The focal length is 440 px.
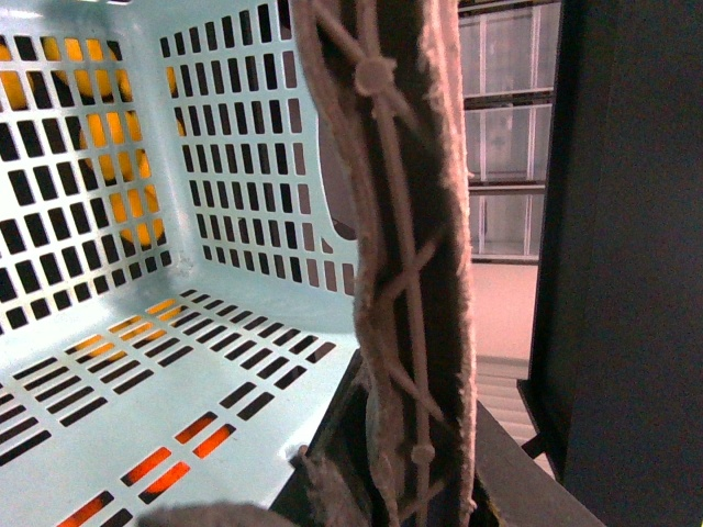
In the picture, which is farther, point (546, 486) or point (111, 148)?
point (111, 148)

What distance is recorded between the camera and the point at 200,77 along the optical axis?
0.961ft

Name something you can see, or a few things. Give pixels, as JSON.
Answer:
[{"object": "brown ribbed handle", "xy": [406, 253]}]

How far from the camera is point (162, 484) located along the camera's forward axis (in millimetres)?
206

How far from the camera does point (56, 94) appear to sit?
26.9 centimetres

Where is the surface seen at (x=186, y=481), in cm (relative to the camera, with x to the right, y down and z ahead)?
(-7.8, 10.1, 20.7)

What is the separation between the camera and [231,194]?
319 mm

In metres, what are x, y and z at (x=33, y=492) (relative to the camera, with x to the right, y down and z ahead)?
(-0.150, 0.106, 0.205)

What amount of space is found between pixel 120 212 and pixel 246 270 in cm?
9.9

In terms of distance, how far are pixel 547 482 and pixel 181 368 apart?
9.87 inches

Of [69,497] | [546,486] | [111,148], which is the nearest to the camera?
[546,486]

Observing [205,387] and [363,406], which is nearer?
[363,406]

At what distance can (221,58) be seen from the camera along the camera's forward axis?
0.281 metres

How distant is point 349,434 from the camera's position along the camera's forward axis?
0.246 feet

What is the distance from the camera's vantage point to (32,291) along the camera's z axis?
0.921ft

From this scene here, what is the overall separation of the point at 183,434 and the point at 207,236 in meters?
0.164

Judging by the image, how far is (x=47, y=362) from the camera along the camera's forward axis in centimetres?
28.1

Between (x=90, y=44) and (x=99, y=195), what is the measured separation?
9.7 cm
